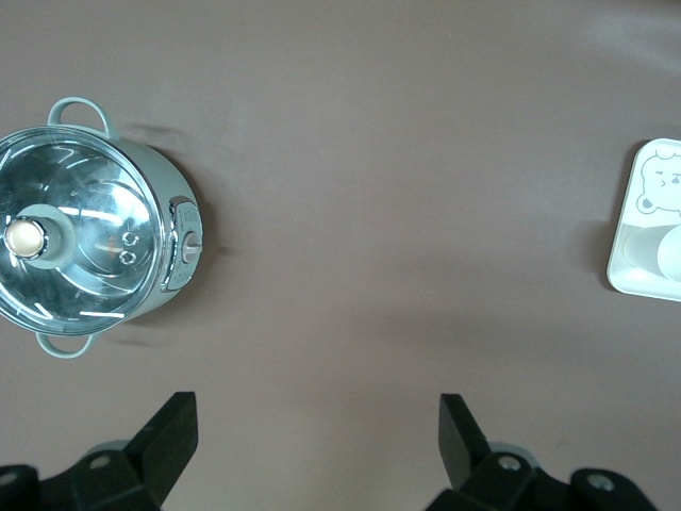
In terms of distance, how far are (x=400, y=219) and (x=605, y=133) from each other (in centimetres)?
31.3

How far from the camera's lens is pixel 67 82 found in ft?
1.893

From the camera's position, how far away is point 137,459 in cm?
11.4

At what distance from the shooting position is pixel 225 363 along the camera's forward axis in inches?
24.66

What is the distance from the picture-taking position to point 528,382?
0.624 metres

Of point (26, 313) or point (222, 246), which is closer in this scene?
point (26, 313)

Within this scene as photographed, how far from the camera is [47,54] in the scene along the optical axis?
0.572m

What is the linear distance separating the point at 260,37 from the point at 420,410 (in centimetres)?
59.0

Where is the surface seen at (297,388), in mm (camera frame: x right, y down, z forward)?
(-71, 195, 629)

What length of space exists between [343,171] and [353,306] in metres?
0.196

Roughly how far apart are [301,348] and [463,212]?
312 millimetres

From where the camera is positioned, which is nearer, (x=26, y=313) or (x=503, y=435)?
(x=26, y=313)

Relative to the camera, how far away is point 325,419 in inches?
25.00

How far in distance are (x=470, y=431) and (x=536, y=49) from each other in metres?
0.604

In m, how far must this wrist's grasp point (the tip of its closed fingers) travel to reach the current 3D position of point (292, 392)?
0.492

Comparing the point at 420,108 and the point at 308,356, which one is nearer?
the point at 420,108

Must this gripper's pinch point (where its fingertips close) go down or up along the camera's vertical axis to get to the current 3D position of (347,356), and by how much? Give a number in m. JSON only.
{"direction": "down", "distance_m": 0.082}

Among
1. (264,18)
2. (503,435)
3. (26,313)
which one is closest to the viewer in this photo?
(26,313)

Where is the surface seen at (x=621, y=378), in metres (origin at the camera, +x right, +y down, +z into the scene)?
(0.423, 0.180, 0.622)

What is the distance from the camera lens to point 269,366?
0.626 metres

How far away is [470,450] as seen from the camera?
0.114 meters

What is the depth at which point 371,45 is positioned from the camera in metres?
0.566

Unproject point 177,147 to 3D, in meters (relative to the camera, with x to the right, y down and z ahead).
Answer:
(-0.238, -0.161, 0.587)

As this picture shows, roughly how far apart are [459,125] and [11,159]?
1.836 ft

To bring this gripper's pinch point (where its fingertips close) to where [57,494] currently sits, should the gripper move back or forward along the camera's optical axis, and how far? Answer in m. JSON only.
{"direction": "back", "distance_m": 0.063}

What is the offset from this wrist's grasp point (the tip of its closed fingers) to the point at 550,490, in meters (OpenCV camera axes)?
(0.061, -0.005, -0.063)

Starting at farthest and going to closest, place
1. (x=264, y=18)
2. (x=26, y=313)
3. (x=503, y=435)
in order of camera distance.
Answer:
(x=503, y=435) > (x=264, y=18) > (x=26, y=313)
